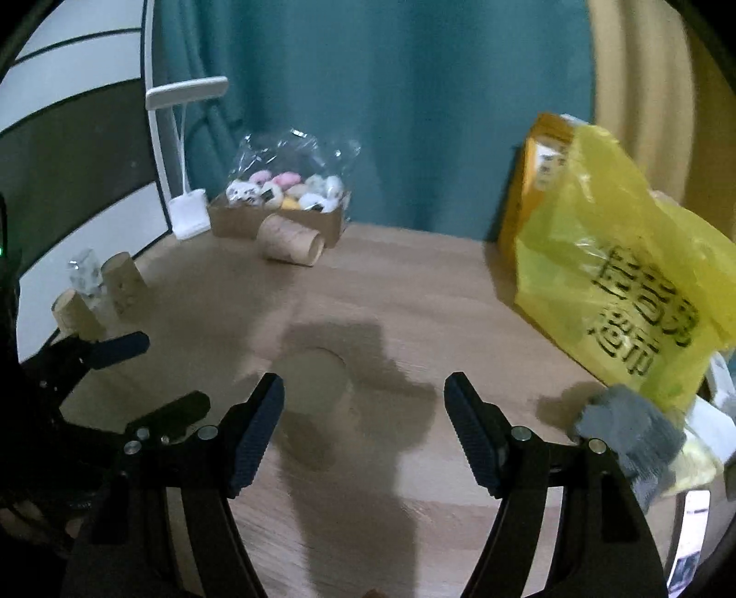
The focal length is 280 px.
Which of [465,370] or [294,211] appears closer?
[465,370]

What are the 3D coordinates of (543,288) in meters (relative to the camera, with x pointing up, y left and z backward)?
(0.016, -0.212, -0.288)

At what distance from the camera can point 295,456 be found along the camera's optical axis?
197 millimetres

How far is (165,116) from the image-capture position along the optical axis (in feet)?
1.302

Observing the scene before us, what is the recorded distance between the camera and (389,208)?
515mm

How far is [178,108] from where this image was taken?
1.333ft

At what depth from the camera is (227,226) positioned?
0.465 meters

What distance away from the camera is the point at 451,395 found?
106mm

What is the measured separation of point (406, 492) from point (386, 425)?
6.3cm

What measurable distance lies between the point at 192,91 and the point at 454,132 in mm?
444

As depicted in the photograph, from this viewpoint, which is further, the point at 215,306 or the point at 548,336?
the point at 215,306

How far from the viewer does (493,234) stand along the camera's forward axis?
46.9 cm

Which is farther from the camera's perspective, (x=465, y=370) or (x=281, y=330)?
(x=281, y=330)

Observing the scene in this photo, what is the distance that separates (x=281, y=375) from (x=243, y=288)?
241 millimetres

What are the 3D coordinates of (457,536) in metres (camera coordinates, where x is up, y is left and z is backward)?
(-0.171, -0.067, -0.145)

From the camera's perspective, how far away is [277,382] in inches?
4.35

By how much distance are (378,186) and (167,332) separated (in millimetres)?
424
